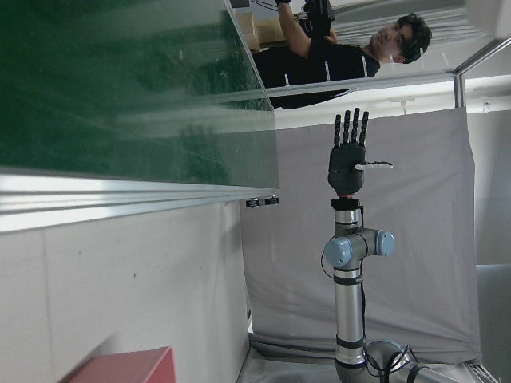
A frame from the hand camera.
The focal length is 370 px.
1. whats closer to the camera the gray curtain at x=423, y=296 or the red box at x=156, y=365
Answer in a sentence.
Of the red box at x=156, y=365 and the gray curtain at x=423, y=296, the one nearer the lens is the red box.
